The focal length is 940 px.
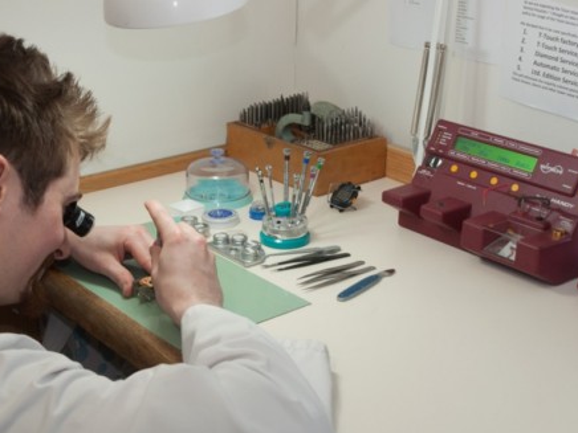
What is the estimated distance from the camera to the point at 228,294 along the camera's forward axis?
1.48 meters

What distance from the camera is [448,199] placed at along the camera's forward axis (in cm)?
169

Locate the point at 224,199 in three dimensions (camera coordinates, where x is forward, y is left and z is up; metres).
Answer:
(1.90, 0.13, 0.03)

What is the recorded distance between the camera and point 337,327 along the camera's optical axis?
1376 millimetres

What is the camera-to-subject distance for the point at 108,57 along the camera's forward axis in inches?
77.3

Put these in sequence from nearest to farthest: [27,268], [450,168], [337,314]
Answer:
1. [27,268]
2. [337,314]
3. [450,168]

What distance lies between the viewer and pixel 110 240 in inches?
61.6

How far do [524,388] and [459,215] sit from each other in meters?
0.50

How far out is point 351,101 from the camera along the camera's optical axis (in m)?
2.14

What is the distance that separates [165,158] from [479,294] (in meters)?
0.89

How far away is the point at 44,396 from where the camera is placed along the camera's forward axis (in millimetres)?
903

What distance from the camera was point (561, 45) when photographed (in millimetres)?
1687

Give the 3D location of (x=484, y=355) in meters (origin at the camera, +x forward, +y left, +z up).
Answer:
(1.30, -0.26, -0.19)

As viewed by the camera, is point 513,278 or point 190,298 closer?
point 190,298

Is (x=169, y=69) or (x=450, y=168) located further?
(x=169, y=69)

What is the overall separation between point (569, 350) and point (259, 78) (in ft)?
3.70

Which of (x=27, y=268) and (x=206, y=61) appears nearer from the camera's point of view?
(x=27, y=268)

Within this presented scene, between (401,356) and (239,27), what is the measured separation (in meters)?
1.09

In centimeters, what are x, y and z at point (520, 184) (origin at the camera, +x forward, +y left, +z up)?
(161, -38, 5)

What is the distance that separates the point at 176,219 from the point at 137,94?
1.20 feet

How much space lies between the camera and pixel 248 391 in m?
0.99

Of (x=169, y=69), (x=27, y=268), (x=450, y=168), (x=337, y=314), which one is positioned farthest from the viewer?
(x=169, y=69)

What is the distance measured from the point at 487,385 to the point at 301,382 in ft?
0.93
